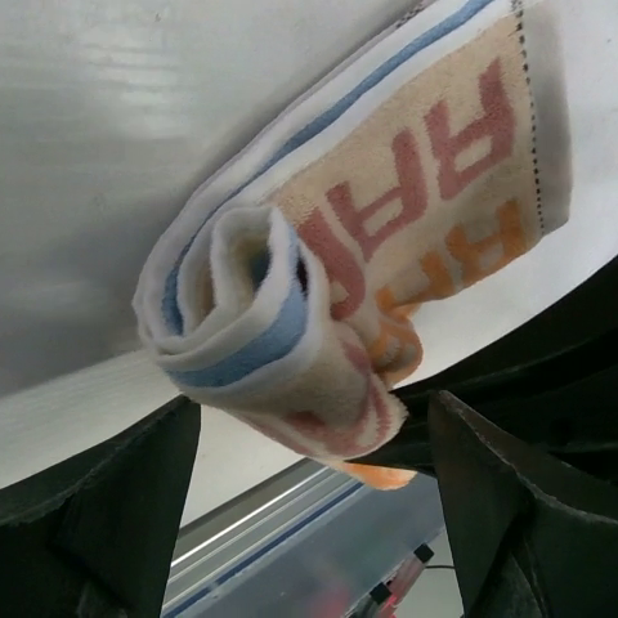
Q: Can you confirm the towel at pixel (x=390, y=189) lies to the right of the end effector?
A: yes
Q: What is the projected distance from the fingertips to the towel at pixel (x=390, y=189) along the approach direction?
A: Around 6.2 centimetres to go.
